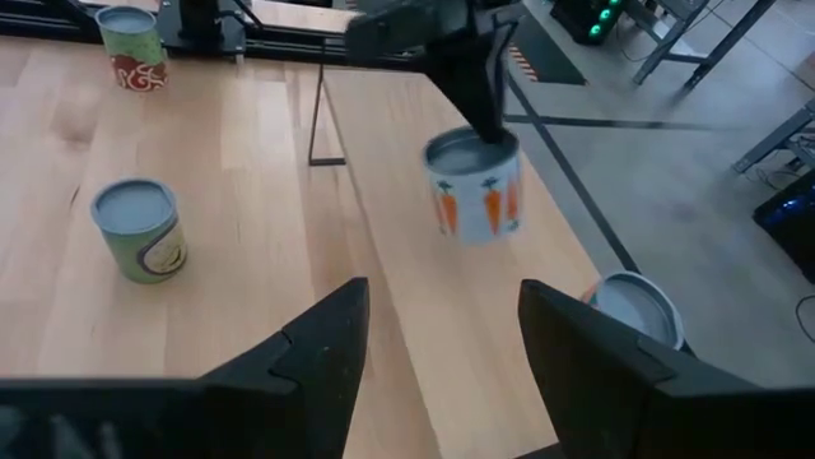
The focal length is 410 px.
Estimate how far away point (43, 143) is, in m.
0.47
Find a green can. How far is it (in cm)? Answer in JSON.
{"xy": [134, 212], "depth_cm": 36.1}
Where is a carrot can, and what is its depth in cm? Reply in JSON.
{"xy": [474, 167], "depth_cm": 27.8}
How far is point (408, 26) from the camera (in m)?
0.19
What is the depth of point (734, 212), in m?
2.33
